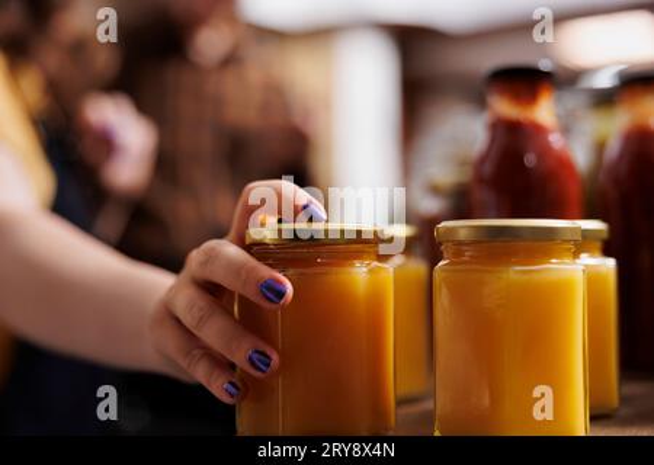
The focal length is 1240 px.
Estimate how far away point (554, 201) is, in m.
0.75
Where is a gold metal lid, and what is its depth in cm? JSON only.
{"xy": [507, 230], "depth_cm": 56.3}
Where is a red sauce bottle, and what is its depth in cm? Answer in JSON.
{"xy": [523, 153], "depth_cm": 74.6}
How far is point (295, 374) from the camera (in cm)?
59.2
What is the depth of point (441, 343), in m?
0.59
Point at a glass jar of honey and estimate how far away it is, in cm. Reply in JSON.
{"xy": [509, 329], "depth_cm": 56.4}
